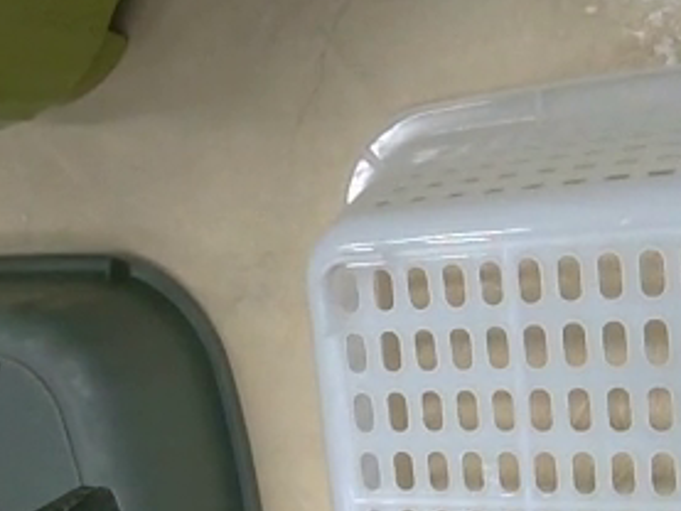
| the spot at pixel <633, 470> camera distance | 8.6 inches |
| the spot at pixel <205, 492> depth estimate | 14.5 inches |
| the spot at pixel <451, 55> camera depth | 13.3 inches |
